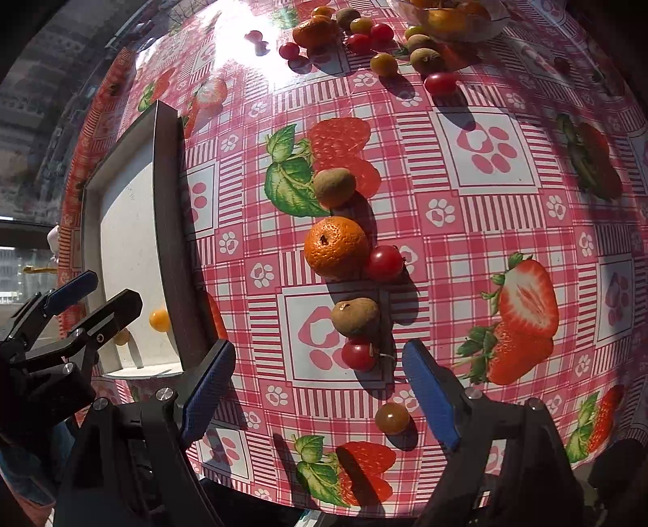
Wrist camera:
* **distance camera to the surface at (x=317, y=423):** 167 mm
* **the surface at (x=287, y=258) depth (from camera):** 175 mm
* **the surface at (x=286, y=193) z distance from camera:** 175 mm
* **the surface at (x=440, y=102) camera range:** 138 mm
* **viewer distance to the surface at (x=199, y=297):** 200 mm
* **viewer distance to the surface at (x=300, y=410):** 172 mm
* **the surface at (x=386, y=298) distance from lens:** 153 mm
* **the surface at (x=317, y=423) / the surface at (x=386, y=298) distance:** 108 mm
